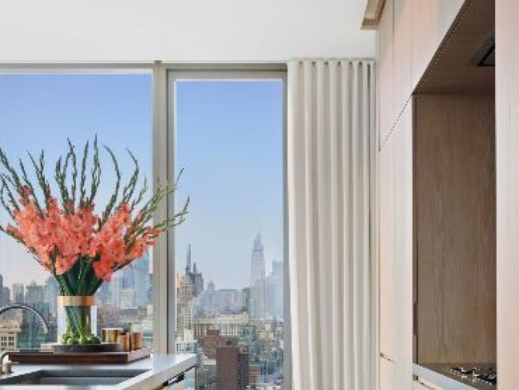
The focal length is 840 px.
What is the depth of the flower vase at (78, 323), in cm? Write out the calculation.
Opposite edges: (78, 295), (78, 345)
Real span ≈ 19.6 cm
Apparent span = 345 − 295 = 50 px
Depth = focal length × real span / apparent span = 840 × 19.6 / 50 = 329.3 cm
